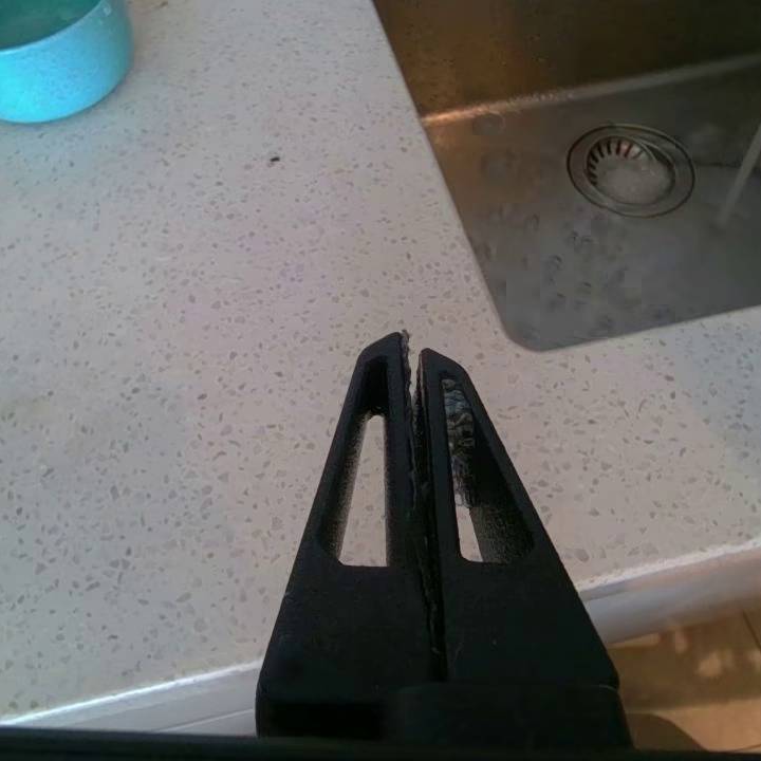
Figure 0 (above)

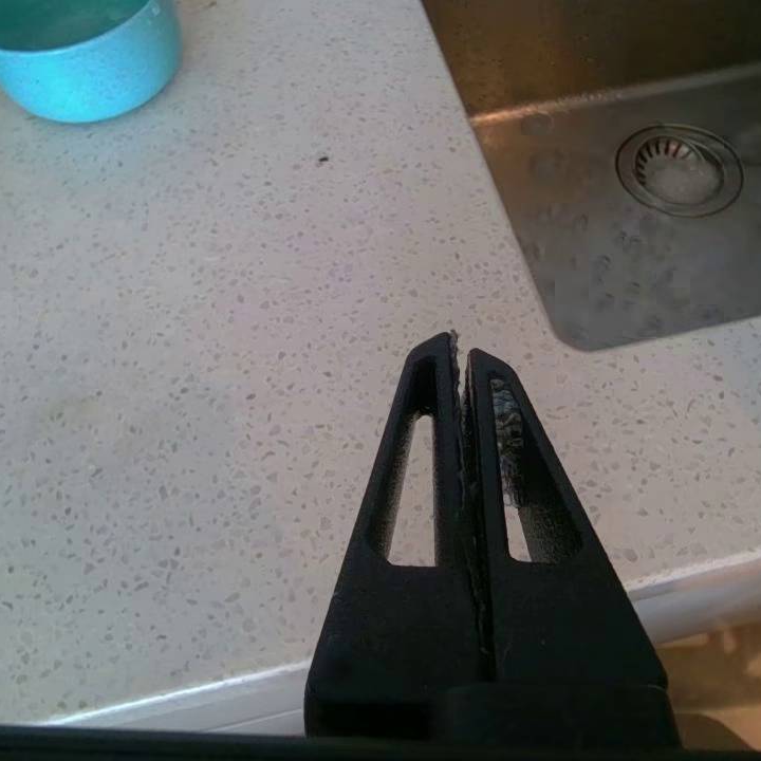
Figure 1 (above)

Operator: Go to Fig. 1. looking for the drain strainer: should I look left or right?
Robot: right
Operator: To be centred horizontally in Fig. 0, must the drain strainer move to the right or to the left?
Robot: left
